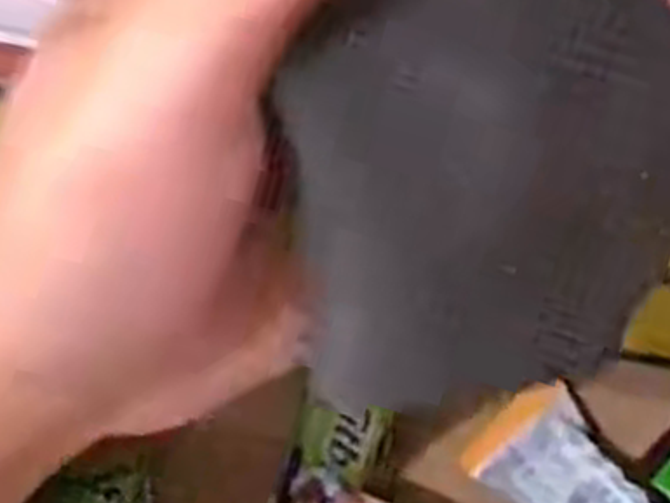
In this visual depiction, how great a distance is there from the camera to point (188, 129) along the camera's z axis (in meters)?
0.180

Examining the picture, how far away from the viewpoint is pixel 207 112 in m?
0.179

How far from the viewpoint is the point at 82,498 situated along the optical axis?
498 millimetres

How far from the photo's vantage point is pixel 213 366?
227 mm

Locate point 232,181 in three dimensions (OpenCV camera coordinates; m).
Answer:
(-0.014, -0.010, 0.188)

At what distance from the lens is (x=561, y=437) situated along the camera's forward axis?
19.90 inches

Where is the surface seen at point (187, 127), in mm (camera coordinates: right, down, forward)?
(-20, -16, 180)

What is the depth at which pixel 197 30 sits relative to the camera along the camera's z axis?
174mm

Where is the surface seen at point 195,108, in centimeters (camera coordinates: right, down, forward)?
(-1.8, -1.9, 17.9)

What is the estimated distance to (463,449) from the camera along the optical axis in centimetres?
52.6

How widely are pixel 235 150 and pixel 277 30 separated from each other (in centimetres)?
1.8

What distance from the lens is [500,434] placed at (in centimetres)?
52.4

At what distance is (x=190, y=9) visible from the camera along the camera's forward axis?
0.174 meters
